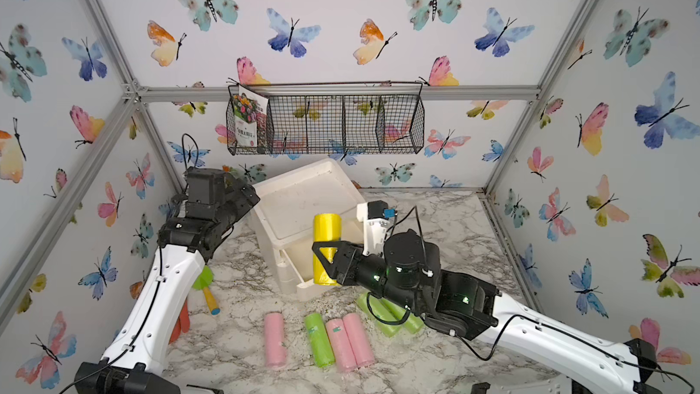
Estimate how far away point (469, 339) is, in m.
0.451
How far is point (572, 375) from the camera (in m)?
0.425
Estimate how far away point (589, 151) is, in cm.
80.2
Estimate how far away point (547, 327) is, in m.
0.423
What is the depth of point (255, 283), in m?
0.988
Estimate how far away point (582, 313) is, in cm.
82.8
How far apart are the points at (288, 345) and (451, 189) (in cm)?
84.2
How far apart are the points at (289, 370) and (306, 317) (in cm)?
13.7
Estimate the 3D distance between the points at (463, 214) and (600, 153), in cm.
44.3
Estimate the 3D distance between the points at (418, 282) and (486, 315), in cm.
9.6
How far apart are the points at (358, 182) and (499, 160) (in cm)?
50.5
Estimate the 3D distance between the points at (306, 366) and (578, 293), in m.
0.729
